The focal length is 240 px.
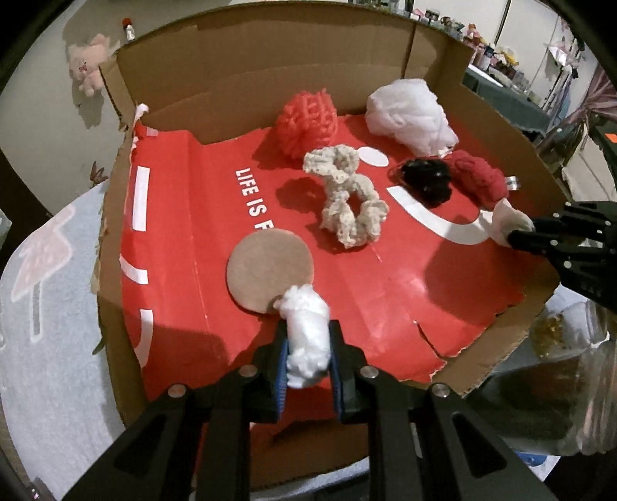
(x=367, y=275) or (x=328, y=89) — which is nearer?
(x=367, y=275)

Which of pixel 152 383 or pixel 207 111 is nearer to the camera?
pixel 152 383

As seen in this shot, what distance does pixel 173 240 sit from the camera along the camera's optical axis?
129 millimetres

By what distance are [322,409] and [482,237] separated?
192mm

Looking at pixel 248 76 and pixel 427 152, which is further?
pixel 427 152

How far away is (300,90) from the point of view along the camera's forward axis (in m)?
0.187

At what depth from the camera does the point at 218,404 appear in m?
0.060

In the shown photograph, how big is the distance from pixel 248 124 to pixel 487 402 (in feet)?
1.044

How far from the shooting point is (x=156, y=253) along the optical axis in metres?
0.120

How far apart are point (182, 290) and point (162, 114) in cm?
16.2

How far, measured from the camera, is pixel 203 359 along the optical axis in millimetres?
109

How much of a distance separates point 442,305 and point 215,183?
7.69 inches

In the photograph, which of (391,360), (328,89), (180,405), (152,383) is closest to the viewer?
(180,405)

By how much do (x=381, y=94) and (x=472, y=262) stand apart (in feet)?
0.583

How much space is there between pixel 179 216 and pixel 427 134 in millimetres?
217

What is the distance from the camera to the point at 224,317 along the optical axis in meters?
0.127

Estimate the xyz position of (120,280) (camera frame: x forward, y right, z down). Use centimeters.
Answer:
(8.7, -9.0, 0.6)

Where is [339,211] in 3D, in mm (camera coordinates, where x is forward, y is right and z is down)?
(142, 19, -34)

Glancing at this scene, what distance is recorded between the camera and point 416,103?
164 millimetres

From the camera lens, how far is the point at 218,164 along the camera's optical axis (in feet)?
0.616

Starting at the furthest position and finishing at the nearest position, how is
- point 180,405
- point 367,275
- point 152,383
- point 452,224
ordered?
point 452,224, point 367,275, point 152,383, point 180,405

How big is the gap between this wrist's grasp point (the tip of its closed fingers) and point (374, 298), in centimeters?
4.5

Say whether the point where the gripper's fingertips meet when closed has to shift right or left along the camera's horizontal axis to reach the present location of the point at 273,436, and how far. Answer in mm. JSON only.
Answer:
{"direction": "left", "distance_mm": 19}

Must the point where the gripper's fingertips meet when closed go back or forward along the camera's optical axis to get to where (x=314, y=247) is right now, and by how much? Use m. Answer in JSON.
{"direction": "forward", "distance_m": 0.025}

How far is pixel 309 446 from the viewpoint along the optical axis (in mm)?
88

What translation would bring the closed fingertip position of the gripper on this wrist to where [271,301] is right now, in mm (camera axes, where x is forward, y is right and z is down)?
(2, -21, -15)

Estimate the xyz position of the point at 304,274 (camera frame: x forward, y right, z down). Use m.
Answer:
(0.143, -0.003, 0.005)
